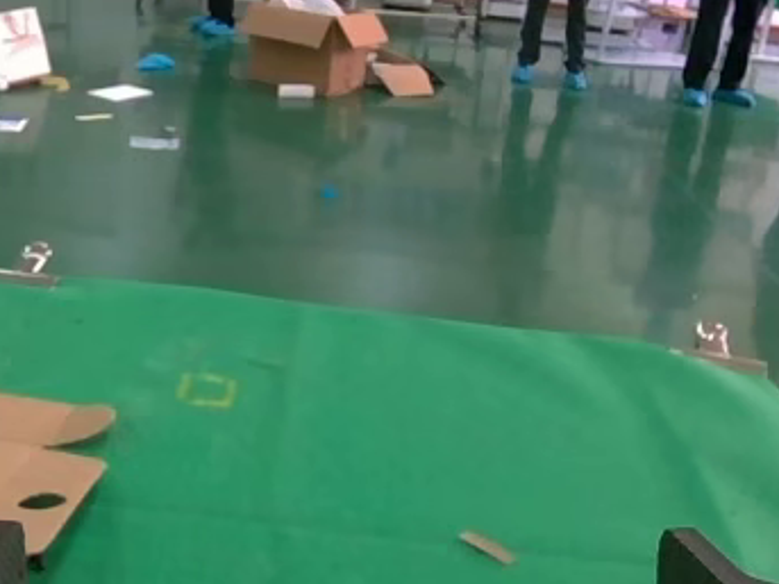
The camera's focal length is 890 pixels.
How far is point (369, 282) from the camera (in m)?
2.473
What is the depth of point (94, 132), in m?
3.500
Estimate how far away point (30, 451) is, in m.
0.539
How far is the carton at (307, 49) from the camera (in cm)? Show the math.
Real span ≈ 56.1 cm
Edge pixels: (251, 44), (366, 56)
Span in pixels = √((366 − 251)² + (56 − 44)²) = 116 px
Depth = focal length × real span ÷ span in pixels = 890 × 56.1 ÷ 116 = 430.4 cm
